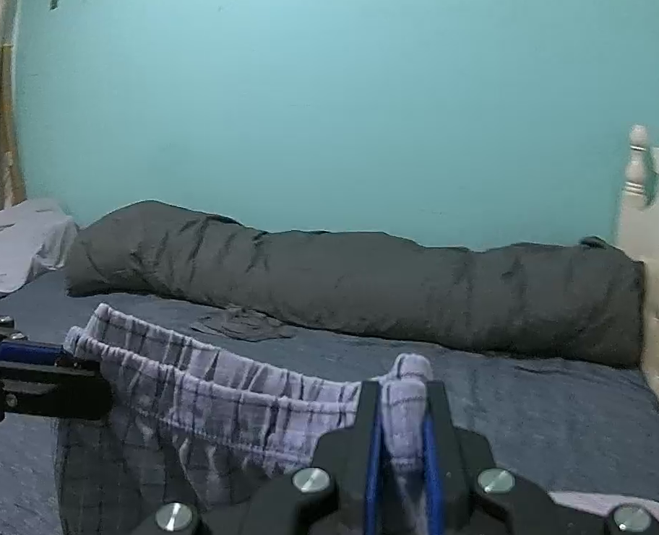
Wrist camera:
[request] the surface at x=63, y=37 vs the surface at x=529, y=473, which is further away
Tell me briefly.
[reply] The surface at x=63, y=37 is further away.
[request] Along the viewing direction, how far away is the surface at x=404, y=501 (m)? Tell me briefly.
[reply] Looks like 0.10 m.
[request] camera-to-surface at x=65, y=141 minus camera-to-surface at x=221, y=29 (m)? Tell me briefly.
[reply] 0.35 m behind.
